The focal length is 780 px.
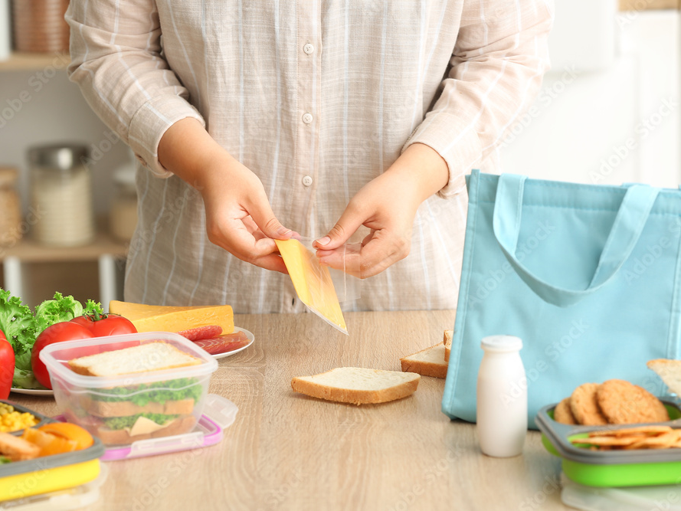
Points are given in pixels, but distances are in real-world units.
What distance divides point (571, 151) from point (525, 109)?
104 cm

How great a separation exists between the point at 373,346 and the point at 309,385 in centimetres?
24

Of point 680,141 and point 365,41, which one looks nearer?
point 365,41

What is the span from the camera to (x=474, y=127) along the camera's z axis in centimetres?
133

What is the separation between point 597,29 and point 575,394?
1.76 m

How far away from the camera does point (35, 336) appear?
1073 mm

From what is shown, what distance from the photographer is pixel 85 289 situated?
2845 mm

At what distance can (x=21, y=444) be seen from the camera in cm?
74

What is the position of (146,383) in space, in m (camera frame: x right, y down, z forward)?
(-0.20, 0.13, 0.82)

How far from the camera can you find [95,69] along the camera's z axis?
143cm

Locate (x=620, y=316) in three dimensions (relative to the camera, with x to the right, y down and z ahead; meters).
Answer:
(0.31, 0.07, 0.87)

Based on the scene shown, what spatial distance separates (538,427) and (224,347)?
20.0 inches

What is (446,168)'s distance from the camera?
1.30 m

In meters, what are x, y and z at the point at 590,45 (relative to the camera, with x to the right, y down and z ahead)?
(0.73, -0.61, 2.30)

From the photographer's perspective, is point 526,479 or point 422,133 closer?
point 526,479

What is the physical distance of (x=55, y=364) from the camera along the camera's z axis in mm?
854

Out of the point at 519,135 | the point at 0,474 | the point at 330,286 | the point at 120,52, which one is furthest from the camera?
the point at 519,135

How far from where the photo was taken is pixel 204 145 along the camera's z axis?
1252mm

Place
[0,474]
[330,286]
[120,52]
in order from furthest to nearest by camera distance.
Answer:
[120,52] → [330,286] → [0,474]

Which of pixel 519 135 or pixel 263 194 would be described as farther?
pixel 519 135

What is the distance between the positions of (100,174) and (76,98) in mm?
274

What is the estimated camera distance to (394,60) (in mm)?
1363

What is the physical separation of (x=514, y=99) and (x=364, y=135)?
27cm
